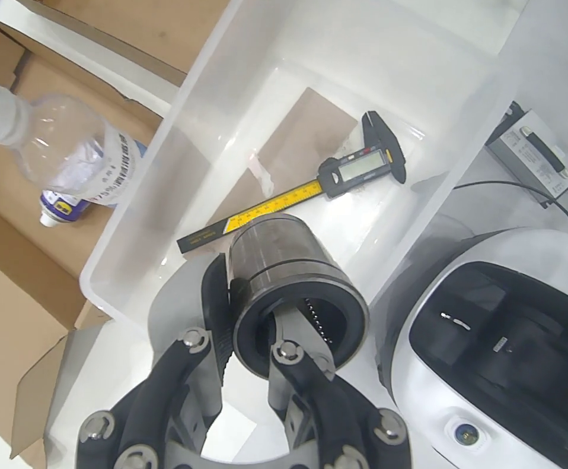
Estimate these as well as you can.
1. Where along the depth axis is the brown card seen at <297, 130>, counting from the camera? (in cm)
around 30.4 cm
2. Could you check which is nearer to the camera, the small spray can seen at <60, 211> or the dark steel cylindrical bearing seen at <290, 276>?
the dark steel cylindrical bearing
3. The digital caliper seen at <341, 179> closer than 60 cm to the lens?
yes
4. What depth does the camera see pixel <116, 227> at? (in cm)
around 20.9 cm
5. I want to know how far pixel <164, 55> is from the camera. (in cm)
around 32.0 cm
6. Distance of pixel <329, 113> from the lens? (in cm)
around 30.3 cm
7. Give me the depth of pixel <227, 34>. (in cm)
around 22.2 cm
8. Under 14 cm from the camera, pixel <258, 179>?
no
